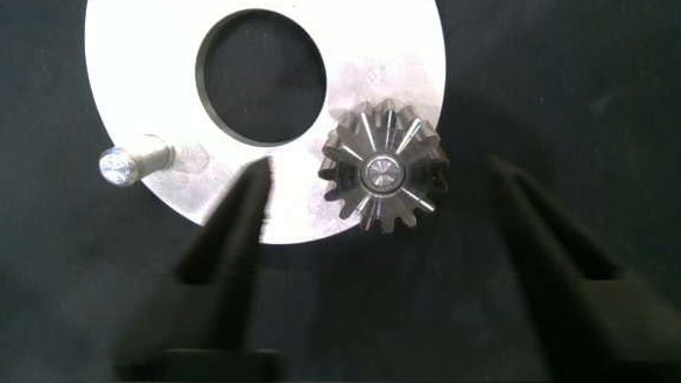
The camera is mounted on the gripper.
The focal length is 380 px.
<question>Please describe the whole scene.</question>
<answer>A round, silvery metal plate with a hole in it lies on a dark surface, partly cut off by the top of the picture. A toothed metal gear and a short metal peg stand on the plate. Two dark, blurry gripper fingers reach in from the bottom.</answer>
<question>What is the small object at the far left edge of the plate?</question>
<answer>It is a short, shiny metal peg.</answer>
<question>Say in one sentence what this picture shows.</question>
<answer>It shows metal mechanical parts on a dark surface, seen from between the fingers of a gripper.</answer>
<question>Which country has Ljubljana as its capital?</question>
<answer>Ljubljana is the capital of Slovenia.</answer>
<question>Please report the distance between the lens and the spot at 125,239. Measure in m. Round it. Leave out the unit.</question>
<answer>0.18</answer>
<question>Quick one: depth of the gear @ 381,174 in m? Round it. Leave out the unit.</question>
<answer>0.11</answer>
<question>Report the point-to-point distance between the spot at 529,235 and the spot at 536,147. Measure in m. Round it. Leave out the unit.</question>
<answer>0.07</answer>
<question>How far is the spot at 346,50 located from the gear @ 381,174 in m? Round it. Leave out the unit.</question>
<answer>0.05</answer>
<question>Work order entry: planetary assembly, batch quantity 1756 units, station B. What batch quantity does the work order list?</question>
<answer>The work order lists a batch quantity of 1756 units.</answer>
